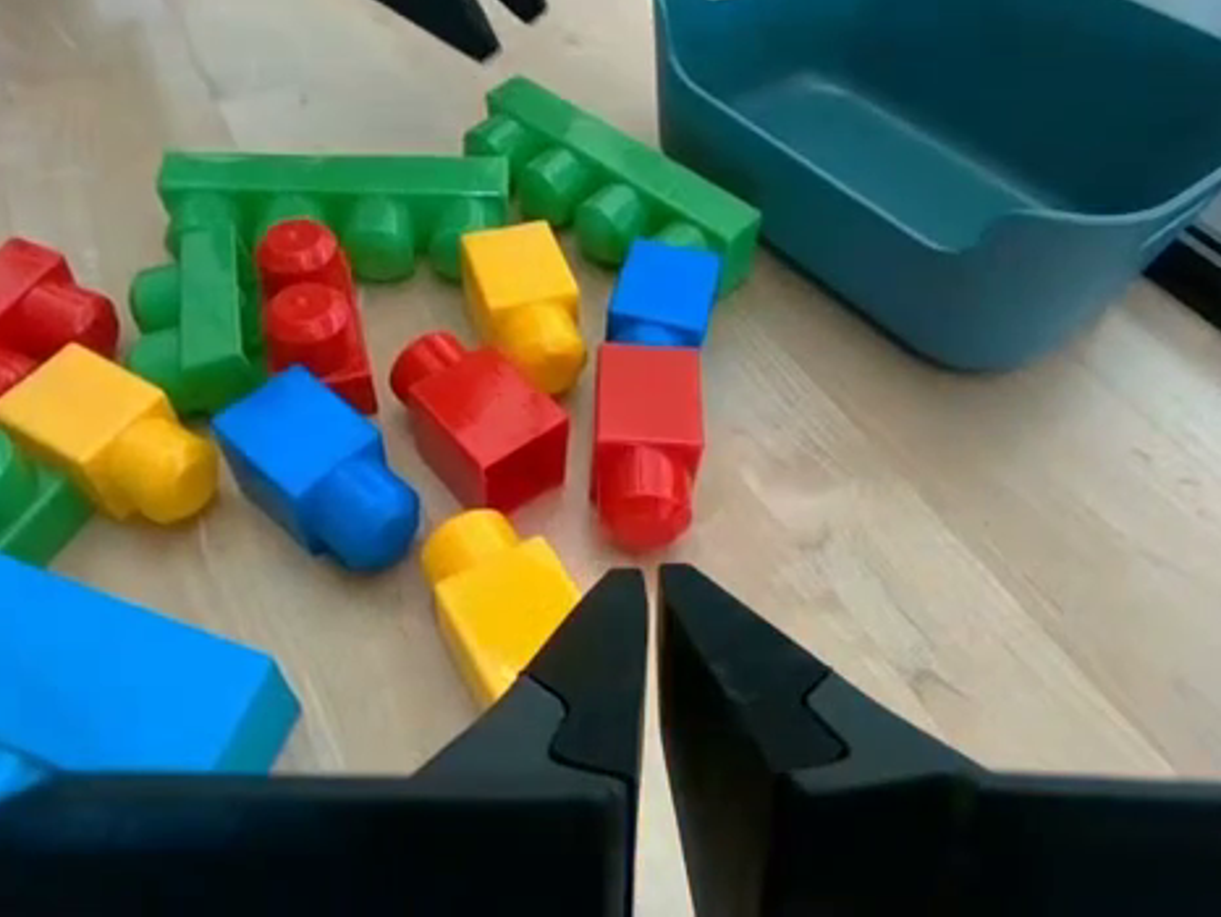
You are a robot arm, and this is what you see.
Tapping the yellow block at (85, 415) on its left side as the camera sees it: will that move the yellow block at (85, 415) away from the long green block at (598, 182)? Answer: no
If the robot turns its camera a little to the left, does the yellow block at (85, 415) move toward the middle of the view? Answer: yes
